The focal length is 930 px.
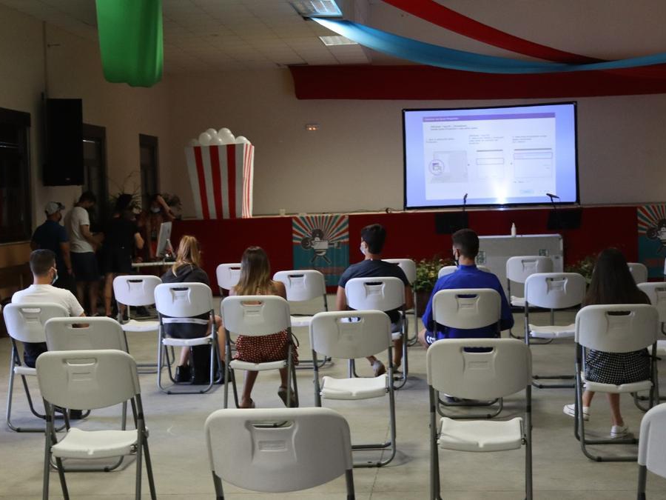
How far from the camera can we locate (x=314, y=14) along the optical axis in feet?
35.3

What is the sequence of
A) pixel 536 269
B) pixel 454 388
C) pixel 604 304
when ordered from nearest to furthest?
pixel 454 388
pixel 604 304
pixel 536 269

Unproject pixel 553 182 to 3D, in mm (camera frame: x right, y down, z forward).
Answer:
(3241, -988, 13673)

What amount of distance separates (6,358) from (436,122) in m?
7.70

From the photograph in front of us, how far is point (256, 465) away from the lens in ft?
8.88

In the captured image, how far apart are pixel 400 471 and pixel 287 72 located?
40.1 ft

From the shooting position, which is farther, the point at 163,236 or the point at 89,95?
the point at 89,95

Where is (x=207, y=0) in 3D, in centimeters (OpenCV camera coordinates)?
(-139, -276, 1026)

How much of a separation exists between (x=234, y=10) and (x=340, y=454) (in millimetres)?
8896

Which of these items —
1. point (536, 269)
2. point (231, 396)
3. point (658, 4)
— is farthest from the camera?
point (658, 4)

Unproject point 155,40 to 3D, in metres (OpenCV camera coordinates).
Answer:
(-1.50, -1.76, 7.80)

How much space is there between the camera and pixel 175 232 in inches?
502

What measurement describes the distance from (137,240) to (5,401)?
192 inches

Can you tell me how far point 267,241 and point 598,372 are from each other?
814 centimetres

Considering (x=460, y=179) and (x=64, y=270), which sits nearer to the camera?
(x=64, y=270)

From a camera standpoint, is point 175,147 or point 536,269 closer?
point 536,269

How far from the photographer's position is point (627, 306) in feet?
14.7

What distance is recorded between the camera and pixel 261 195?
1623 cm

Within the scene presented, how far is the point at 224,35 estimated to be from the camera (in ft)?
41.0

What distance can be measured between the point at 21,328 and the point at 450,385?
9.45ft

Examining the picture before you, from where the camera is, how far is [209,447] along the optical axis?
2.75 meters

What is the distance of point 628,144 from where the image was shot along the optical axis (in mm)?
15502

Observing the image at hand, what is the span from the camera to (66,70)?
1168 centimetres
